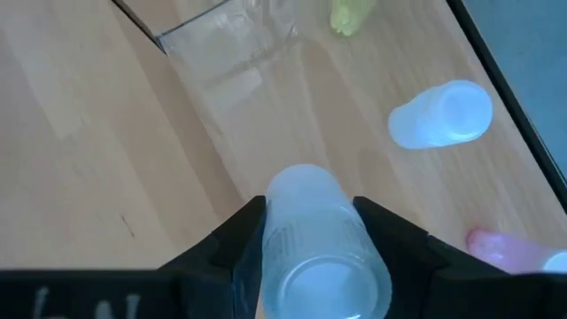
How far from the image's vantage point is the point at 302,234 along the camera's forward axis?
7.3 cm

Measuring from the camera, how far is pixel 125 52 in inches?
9.81

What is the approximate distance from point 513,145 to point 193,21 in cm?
23.8

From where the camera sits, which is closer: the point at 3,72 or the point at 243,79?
the point at 243,79

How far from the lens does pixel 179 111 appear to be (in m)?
0.247

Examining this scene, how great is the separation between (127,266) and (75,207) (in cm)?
6.8

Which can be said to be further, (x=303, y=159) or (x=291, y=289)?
(x=303, y=159)

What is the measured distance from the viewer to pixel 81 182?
0.812 ft

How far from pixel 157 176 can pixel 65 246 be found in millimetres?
102

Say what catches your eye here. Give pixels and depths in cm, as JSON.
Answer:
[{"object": "pink bottle", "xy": [505, 250], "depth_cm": 16.4}, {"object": "white bottle", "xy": [440, 115], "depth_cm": 14.4}]

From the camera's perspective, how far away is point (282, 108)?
20.1 centimetres

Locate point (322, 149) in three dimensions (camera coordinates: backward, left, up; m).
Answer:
(-0.199, -0.028, 0.005)

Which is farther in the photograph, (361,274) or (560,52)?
(560,52)

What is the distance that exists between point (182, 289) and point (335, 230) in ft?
0.154

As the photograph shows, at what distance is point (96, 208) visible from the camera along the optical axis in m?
0.247

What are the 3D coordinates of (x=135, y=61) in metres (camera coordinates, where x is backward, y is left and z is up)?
(-0.249, 0.129, 0.083)

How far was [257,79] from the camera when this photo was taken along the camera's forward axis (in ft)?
0.662

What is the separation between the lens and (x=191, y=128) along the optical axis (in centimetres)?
24.7
